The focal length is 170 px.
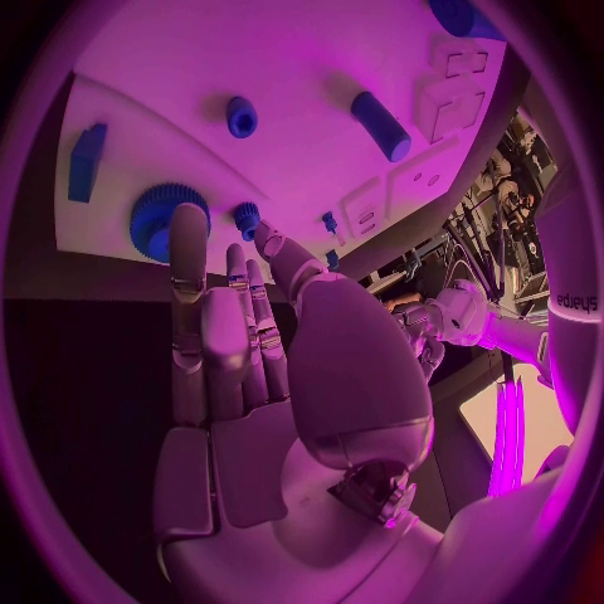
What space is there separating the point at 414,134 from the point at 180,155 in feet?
0.632

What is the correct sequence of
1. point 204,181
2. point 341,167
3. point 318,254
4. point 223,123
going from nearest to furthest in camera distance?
point 223,123 < point 204,181 < point 341,167 < point 318,254

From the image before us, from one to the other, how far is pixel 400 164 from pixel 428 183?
85 millimetres

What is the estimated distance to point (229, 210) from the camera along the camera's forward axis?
12.6cm

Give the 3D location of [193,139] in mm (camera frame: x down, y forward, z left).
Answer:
(-71, 66, 57)

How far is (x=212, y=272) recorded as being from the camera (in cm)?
18.8

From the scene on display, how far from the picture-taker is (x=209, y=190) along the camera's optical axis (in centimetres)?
10.1

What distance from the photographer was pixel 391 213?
0.237 m

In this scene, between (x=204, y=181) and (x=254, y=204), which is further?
(x=254, y=204)

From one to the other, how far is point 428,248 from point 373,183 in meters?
1.409

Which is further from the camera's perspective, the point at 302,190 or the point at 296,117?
the point at 302,190

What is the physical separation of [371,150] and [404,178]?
7.7cm

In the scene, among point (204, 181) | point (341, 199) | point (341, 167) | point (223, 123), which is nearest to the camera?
point (223, 123)

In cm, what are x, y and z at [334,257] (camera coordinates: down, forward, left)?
(-6.2, 28.7, -6.4)

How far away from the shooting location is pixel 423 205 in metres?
0.254

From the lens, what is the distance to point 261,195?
0.416 ft

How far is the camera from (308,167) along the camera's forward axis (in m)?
0.116

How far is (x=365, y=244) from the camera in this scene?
1.116 feet

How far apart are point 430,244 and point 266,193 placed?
151.2 cm

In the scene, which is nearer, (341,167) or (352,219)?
(341,167)

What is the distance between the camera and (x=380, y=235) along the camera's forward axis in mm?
325

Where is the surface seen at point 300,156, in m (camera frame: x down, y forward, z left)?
(-0.081, 0.102, -0.002)

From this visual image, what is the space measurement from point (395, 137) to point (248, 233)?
0.374 feet
